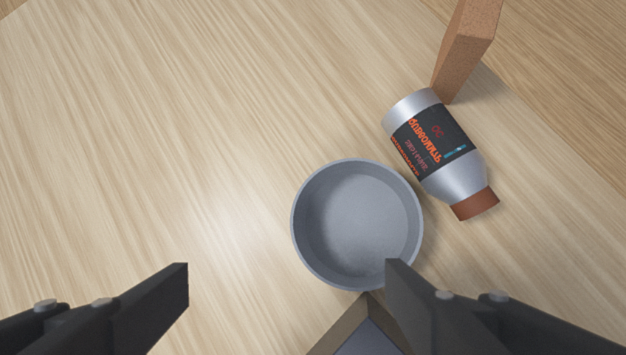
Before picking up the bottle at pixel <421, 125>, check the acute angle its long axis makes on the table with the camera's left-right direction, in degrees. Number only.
61
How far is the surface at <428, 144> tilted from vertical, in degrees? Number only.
65
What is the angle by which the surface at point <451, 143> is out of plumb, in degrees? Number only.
83
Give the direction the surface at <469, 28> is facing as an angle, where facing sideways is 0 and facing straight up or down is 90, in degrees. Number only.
90
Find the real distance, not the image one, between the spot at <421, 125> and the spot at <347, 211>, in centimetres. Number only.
9.0
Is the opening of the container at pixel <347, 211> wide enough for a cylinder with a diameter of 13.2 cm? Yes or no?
No
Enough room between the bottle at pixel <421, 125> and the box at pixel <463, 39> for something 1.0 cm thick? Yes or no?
No
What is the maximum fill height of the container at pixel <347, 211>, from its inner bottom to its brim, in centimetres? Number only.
3.9
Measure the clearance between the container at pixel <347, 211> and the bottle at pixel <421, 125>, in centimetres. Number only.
1.2
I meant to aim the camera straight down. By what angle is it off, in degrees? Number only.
15
